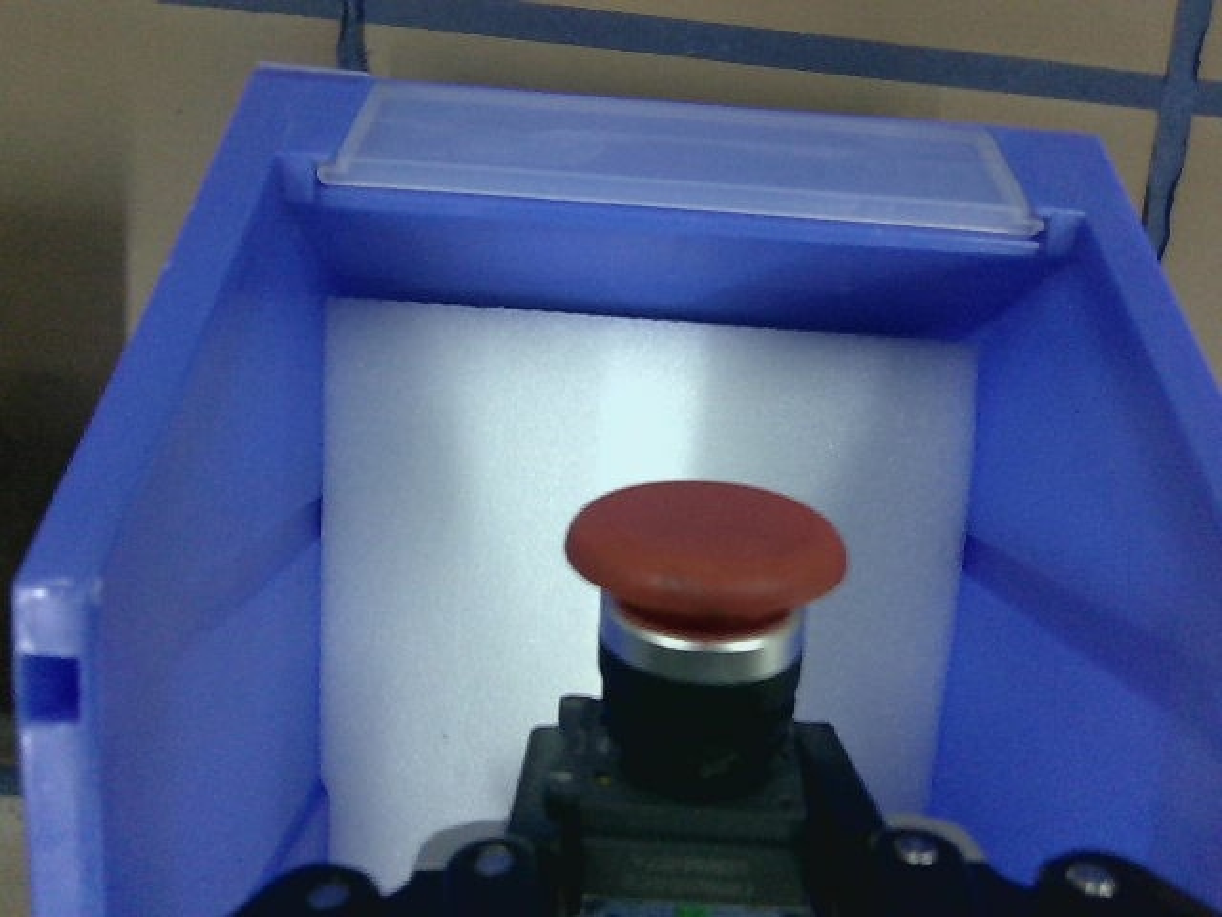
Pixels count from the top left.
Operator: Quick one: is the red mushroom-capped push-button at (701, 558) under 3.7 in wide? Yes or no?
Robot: yes
